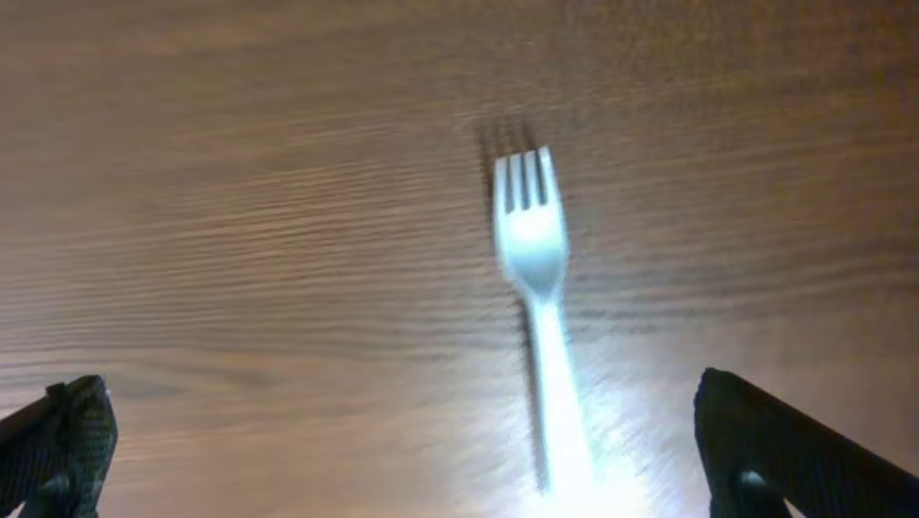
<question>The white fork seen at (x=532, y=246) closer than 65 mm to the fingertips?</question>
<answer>nope</answer>
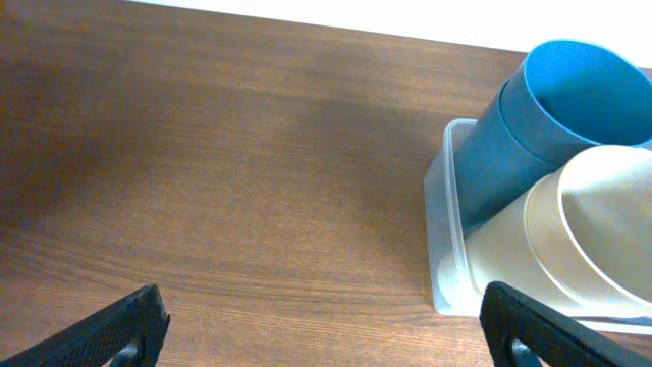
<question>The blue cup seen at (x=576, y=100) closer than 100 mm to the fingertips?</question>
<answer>nope</answer>
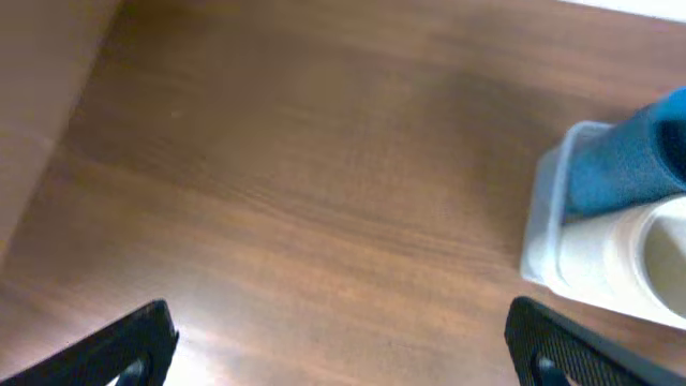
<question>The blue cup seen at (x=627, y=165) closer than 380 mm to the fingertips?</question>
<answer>yep</answer>
